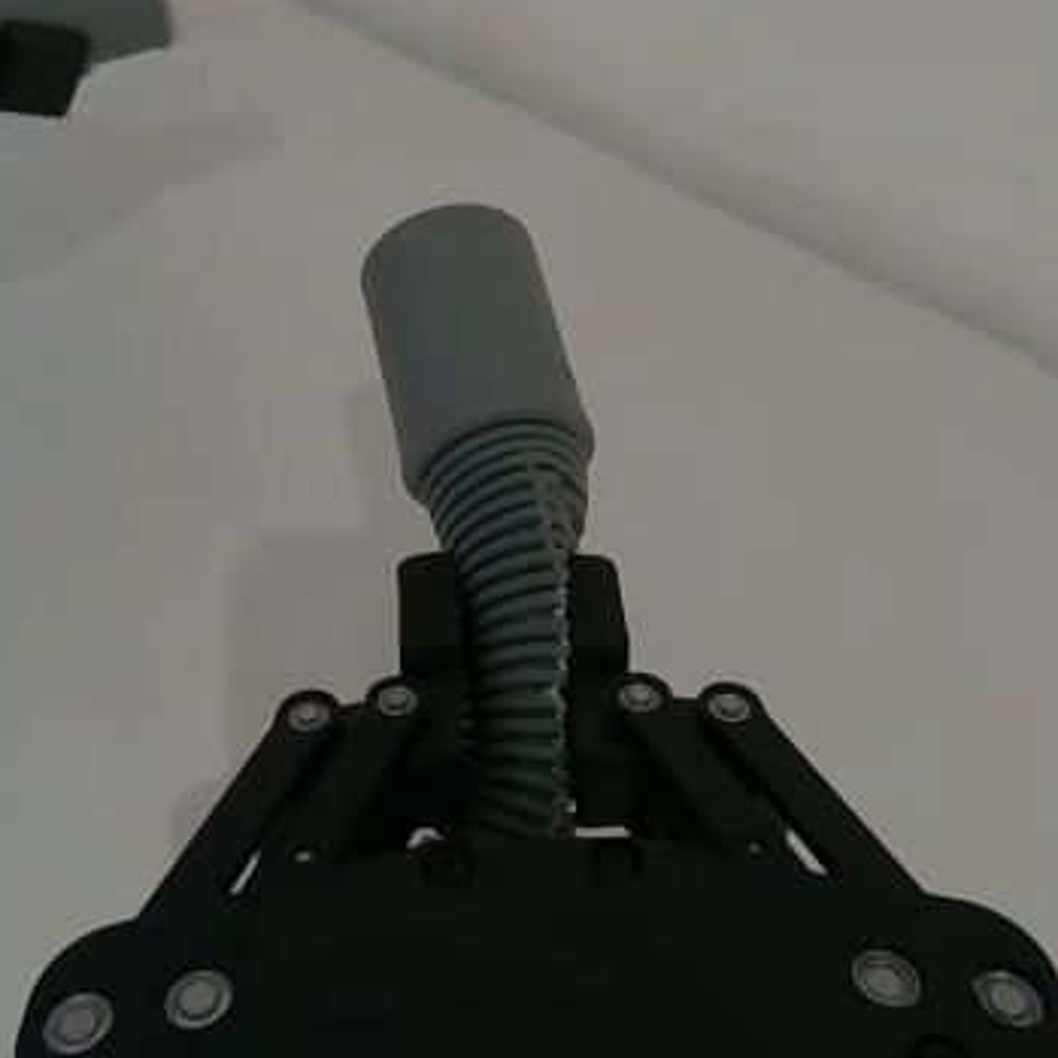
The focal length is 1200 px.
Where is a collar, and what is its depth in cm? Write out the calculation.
Location: (462, 331)
Opposite edges: (382, 372), (560, 331)
Size in the image = √((560 - 382)² + (372 - 331)²) = 183 px
Physical size ≈ 2.8 cm
Distance from the camera = focal length · physical size / size in the image = 1200 · 2.8 / 183 = 18.4 cm
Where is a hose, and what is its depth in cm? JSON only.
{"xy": [519, 604], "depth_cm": 16.1}
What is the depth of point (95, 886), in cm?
22.2
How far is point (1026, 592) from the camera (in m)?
0.285
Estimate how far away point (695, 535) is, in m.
0.286
